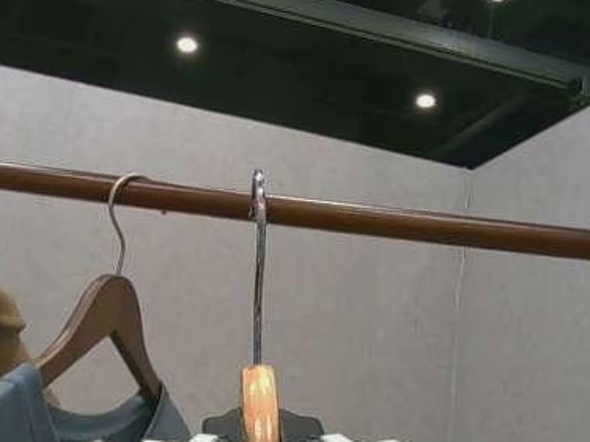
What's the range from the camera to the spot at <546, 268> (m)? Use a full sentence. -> The spot at <546, 268> sits 1.371m from the camera.
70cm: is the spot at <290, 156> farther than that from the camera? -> Yes
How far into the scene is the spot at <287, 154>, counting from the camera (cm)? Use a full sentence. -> The depth of the spot at <287, 154> is 115.6cm.
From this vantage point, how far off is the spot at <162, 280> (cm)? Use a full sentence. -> Along the camera's viewing axis, the spot at <162, 280> is 98.6cm out.
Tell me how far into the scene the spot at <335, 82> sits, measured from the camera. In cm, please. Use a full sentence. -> The distance between the lens and the spot at <335, 82> is 363.7cm.
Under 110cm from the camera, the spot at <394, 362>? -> No
